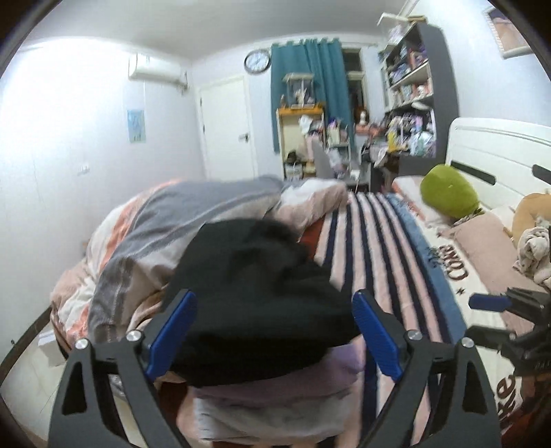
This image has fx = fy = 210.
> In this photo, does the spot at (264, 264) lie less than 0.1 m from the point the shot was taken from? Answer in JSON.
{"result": false}
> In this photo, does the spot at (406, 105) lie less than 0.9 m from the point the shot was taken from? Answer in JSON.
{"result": false}
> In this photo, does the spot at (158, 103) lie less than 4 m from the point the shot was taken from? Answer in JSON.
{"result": true}
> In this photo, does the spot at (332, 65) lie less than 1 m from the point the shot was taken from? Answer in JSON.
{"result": false}
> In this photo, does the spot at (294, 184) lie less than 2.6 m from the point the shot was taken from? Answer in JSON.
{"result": true}
